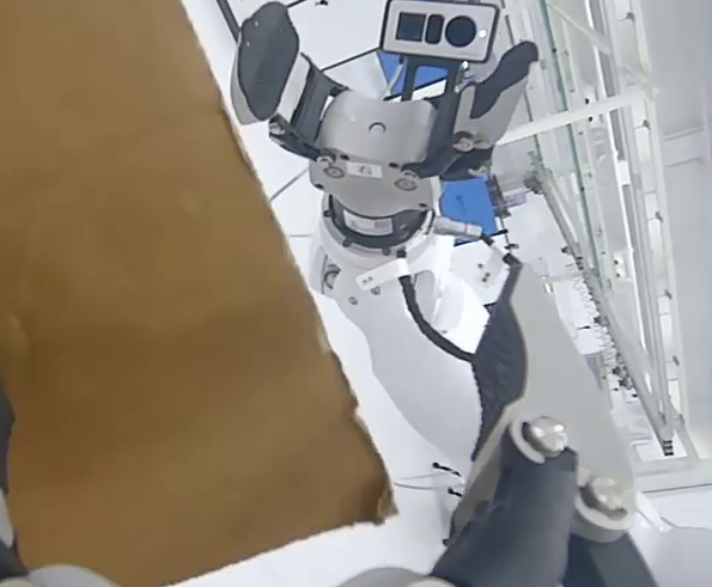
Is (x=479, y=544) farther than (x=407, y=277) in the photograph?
No

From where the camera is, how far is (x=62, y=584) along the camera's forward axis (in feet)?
0.203

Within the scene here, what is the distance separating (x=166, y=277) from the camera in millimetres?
133

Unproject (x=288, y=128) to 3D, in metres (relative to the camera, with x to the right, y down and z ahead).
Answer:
(-0.033, -0.084, 0.287)

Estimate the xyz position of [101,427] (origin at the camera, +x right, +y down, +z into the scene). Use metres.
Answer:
(-0.067, 0.037, 0.145)

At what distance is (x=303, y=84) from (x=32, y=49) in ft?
0.666

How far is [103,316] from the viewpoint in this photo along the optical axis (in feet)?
0.434

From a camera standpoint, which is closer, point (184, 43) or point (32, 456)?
point (184, 43)

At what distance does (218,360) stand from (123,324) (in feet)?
0.085

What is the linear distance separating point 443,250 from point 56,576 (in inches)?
14.27

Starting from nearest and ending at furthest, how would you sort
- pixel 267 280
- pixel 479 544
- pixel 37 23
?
pixel 479 544 → pixel 37 23 → pixel 267 280

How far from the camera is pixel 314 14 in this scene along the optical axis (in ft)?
8.587

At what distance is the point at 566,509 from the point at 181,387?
0.308 ft

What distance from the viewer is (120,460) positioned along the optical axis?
15.1cm

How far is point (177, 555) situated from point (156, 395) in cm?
5.7

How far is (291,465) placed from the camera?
0.162 metres

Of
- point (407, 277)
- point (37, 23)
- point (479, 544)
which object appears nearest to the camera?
point (479, 544)

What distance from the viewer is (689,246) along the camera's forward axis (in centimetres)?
670.7

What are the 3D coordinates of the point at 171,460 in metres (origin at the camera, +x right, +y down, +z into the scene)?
(-0.050, 0.047, 0.154)

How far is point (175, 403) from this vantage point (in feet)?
0.483

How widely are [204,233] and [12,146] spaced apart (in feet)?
0.157

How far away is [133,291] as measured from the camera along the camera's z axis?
0.132 m

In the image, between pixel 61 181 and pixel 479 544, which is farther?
pixel 61 181
